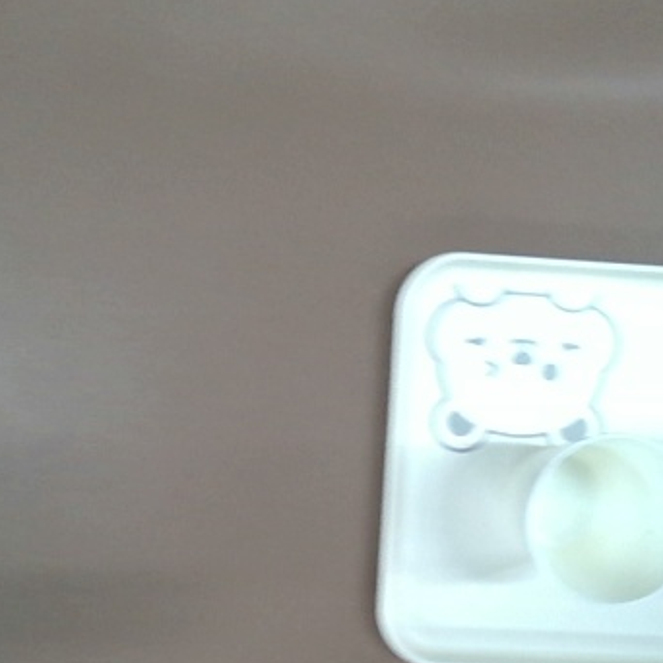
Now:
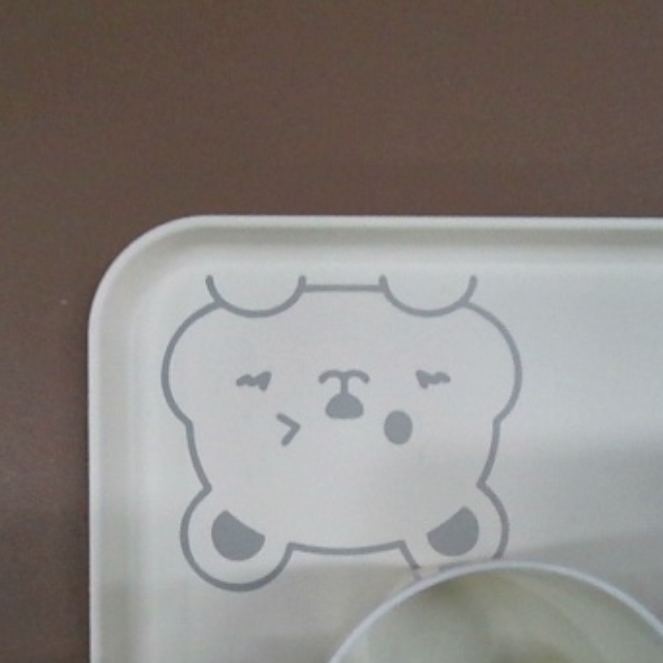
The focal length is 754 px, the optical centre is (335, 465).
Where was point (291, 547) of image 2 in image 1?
[487, 432]
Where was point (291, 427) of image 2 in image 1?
[493, 367]
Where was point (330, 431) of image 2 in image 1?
[514, 371]
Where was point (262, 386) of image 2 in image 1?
[479, 344]
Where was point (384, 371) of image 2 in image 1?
[545, 341]
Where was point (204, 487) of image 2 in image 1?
[444, 396]
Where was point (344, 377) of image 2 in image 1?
[523, 342]
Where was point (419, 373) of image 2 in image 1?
[564, 343]
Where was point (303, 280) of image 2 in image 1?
[506, 288]
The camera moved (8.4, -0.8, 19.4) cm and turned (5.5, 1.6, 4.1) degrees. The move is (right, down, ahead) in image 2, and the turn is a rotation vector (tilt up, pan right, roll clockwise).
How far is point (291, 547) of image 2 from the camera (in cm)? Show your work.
In image 1: (487, 432)
Lens distortion: small
With the camera's turn undone = (487, 432) rotated by (-5.5, -1.6, -4.1) degrees = (465, 494)
Disparity in x = 465 - 291 = 174 px
Pixels from centre = 465 - 335 = 130 px
Depth = (focal length · move right - pixels from centre · move ahead) / disparity = (754 · 8.4 - 130 · 19.4) / 174 = (6333.6 - 2522) / 174 = 3811.6 / 174 = 21.9 cm
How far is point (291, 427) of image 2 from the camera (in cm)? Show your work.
In image 1: (493, 367)
Lens distortion: small
With the camera's turn undone = (493, 367) rotated by (-5.5, -1.6, -4.1) degrees = (465, 430)
Disparity in x = 465 - 291 = 174 px
Pixels from centre = 465 - 335 = 130 px
Depth = (focal length · move right - pixels from centre · move ahead) / disparity = (754 · 8.4 - 130 · 19.4) / 174 = (6333.6 - 2522) / 174 = 3811.6 / 174 = 21.9 cm
